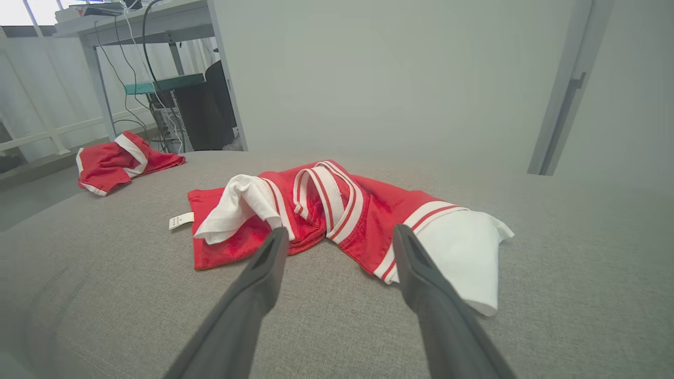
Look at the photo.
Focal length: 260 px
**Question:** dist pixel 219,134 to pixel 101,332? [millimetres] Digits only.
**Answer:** 1817

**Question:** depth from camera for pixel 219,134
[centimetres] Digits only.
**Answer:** 182.9

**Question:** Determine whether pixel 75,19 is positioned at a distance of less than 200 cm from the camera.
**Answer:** Yes.

